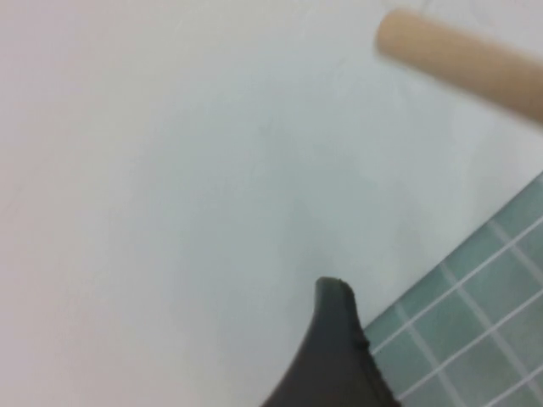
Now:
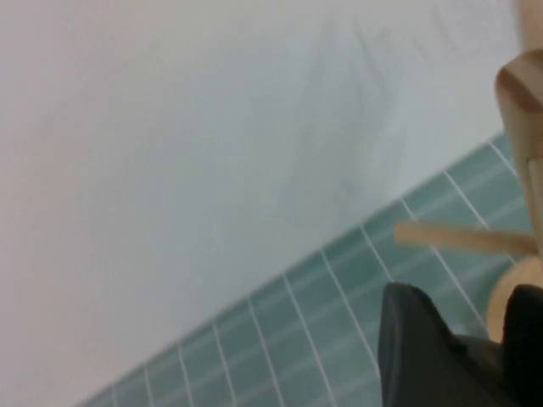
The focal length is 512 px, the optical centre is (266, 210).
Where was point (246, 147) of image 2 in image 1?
[268, 182]
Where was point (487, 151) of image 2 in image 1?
out of view
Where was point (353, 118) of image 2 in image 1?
[403, 117]
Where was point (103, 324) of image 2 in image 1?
out of view
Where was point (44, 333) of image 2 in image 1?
out of view
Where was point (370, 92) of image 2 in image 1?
[420, 78]
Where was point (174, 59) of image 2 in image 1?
[142, 89]
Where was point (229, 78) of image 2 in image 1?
[223, 98]
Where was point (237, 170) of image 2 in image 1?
[264, 213]
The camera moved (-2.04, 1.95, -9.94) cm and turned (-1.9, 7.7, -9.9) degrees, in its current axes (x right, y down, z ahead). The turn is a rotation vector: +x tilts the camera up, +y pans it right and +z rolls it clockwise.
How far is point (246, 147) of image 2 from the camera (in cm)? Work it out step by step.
In image 1: (268, 182)
Lens distortion: small
With the camera's turn undone = (268, 182) rotated by (1.9, -7.7, 9.9) degrees = (205, 159)
Disparity in x = 205 − 246 = -41 px
Pixels from centre = 205 − 266 = -61 px
Depth = (focal length × move right − pixels from centre × move ahead) ÷ disparity = (512 × (-2.04) − (-61) × (-9.94)) ÷ (-41) = (-1044.48 − 606.34) ÷ (-41) = -1650.82 ÷ (-41) = 40.3 cm
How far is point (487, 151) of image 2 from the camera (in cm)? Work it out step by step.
In image 1: out of view, so can't triangulate
Depth ≈ 48.8 cm
